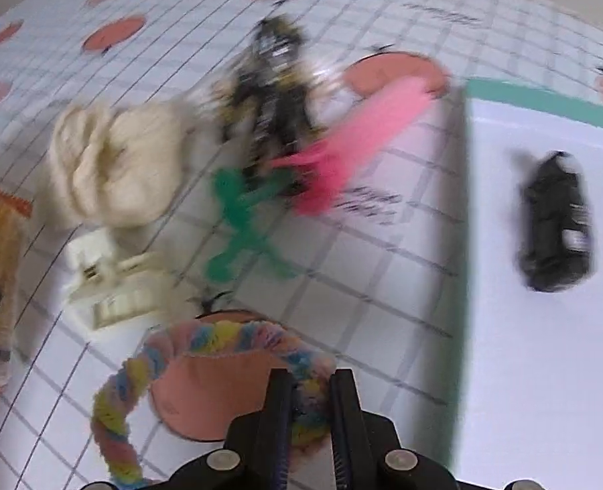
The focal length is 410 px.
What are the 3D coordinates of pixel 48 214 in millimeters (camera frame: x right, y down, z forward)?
(-170, -23, 240)

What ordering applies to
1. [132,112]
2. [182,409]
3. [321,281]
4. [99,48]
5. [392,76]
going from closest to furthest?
[182,409]
[321,281]
[132,112]
[392,76]
[99,48]

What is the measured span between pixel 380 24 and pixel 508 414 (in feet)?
0.96

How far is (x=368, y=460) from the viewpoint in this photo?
3.03 inches

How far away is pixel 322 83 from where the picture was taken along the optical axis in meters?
0.23

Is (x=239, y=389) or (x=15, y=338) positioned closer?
(x=239, y=389)

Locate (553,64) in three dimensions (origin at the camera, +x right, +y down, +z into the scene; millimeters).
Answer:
(200, -149, 263)

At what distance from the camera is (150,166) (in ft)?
0.72

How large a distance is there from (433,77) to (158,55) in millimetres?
225

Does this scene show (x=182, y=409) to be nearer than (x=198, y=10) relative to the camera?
Yes

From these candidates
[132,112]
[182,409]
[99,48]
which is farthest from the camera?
[99,48]

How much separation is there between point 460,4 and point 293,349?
345mm

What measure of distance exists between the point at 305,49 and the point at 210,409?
0.834 ft

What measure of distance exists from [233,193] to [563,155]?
6.48 inches

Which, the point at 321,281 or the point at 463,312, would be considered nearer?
the point at 463,312

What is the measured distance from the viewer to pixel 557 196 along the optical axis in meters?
0.17

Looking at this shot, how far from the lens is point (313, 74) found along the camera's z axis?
229mm

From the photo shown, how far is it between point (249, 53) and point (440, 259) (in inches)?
6.49

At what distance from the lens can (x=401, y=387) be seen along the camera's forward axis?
168mm

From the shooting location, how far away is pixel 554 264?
15.6 centimetres

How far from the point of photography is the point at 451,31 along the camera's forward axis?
0.943 feet

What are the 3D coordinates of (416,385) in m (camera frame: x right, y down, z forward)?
(0.050, 0.060, 0.167)

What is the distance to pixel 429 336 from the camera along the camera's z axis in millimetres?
177
